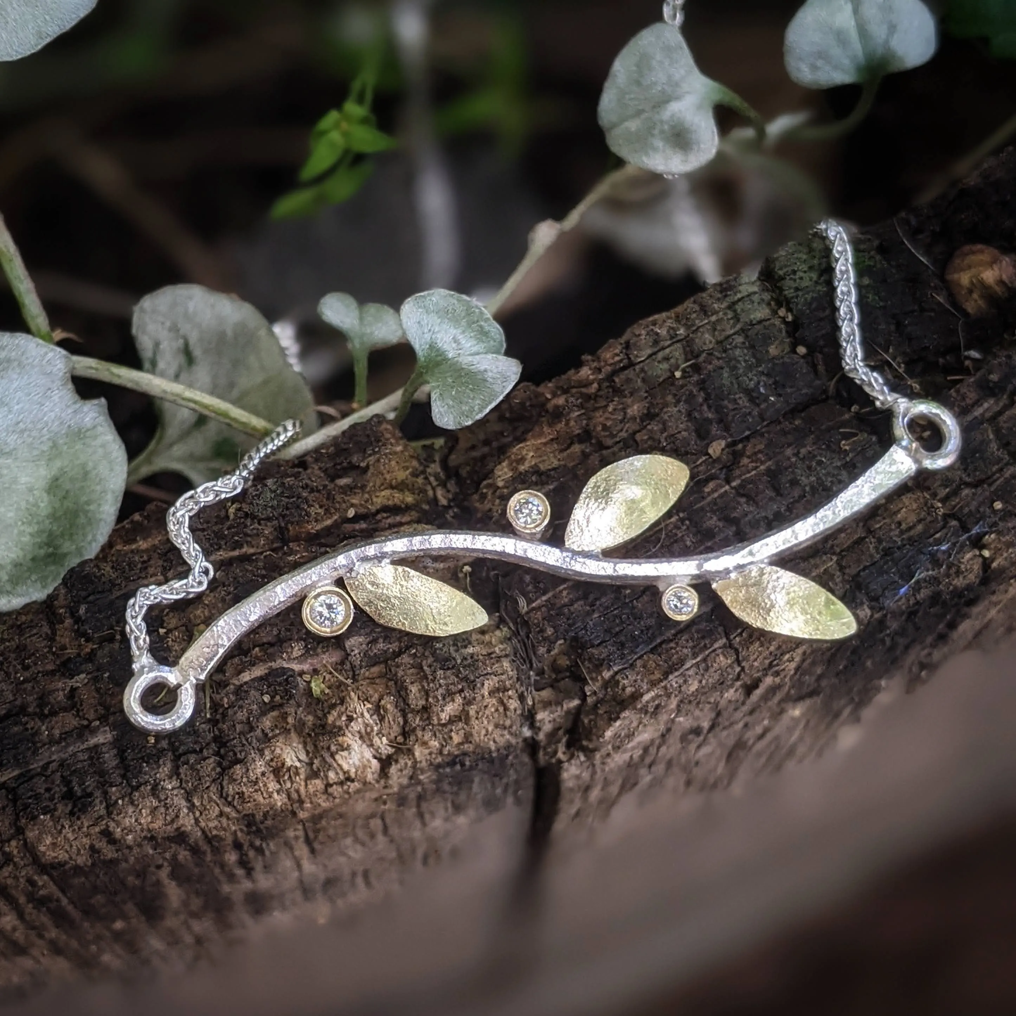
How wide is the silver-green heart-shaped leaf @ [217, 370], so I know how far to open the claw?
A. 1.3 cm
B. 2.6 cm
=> A
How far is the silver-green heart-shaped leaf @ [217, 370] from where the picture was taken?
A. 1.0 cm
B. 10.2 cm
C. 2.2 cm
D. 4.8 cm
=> B
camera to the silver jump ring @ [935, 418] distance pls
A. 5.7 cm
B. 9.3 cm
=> B
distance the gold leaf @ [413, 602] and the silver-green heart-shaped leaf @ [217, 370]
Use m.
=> 0.024 m
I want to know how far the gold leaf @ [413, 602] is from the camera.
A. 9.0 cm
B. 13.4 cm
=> A
